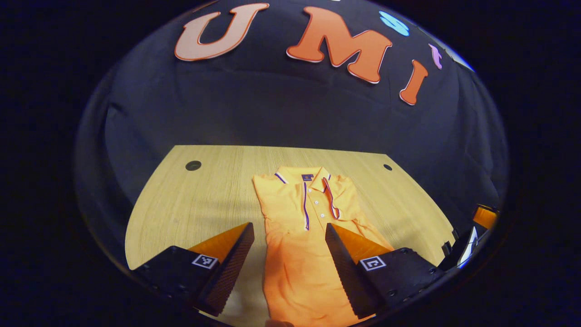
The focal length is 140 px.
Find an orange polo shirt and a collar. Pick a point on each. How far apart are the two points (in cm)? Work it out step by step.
Orange polo shirt: at (307, 198), depth: about 36.3 cm
Collar: at (293, 175), depth: about 43.0 cm
Offset across the image: about 7.1 cm
Depth offset = 43.0 - 36.3 = 6.7 cm
Distance = sqrt(offset across the image^2 + depth offset^2) = sqrt(7.1^2 + 6.7^2) = 9.8 cm
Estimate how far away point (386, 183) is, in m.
0.490
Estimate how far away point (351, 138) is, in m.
0.607
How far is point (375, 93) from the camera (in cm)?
44.0
